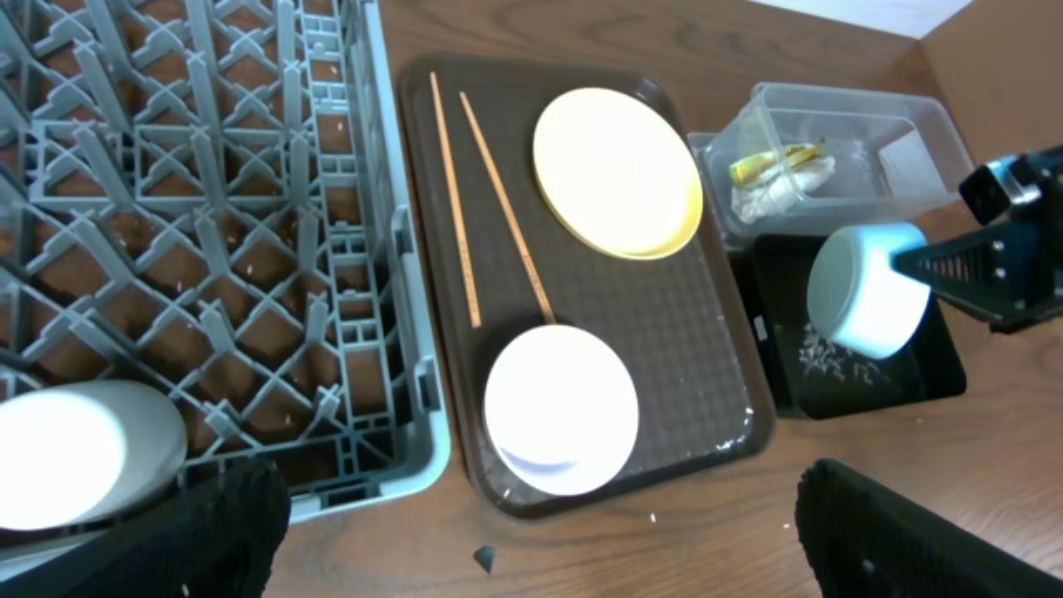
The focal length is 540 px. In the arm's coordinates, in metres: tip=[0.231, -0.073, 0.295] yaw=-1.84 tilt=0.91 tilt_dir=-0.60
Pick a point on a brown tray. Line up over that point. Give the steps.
Brown tray: at (658, 308)
Spot straight below the gripper: (371, 507)
Error right in the image ≈ 0.252 m
Error up in the image ≈ 0.181 m
Image right, in the arm's axes = (cos(yaw), sin(yaw)) = (cos(-1.84), sin(-1.84)) = (-0.266, -0.964)
Image up, in the arm's axes = (-sin(yaw), cos(yaw)) = (0.964, -0.266)
Move = error right · image right + error up · image up = 0.252 · (-0.266, -0.964) + 0.181 · (0.964, -0.266) = (0.107, -0.291) m
Target = tip + move = (0.231, -0.073) + (0.107, -0.291) = (0.338, -0.364) m
Distance to move = √(0.107² + (-0.291)²) = 0.310 m
Lined up already (within 0.02 m)? 0.310 ≥ 0.02, so no
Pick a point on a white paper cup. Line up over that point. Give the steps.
White paper cup: at (866, 299)
Spot straight below the gripper: (371, 507)
Error right in the image ≈ 0.348 m
Error up in the image ≈ 0.155 m
Image right, in the arm's axes = (cos(yaw), sin(yaw)) = (cos(-1.84), sin(-1.84)) = (-0.266, -0.964)
Image up, in the arm's axes = (-sin(yaw), cos(yaw)) = (0.964, -0.266)
Move = error right · image right + error up · image up = 0.348 · (-0.266, -0.964) + 0.155 · (0.964, -0.266) = (0.057, -0.377) m
Target = tip + move = (0.231, -0.073) + (0.057, -0.377) = (0.288, -0.450) m
Distance to move = √(0.057² + (-0.377)²) = 0.381 m
Lined up already (within 0.02 m)? 0.381 ≥ 0.02, so no
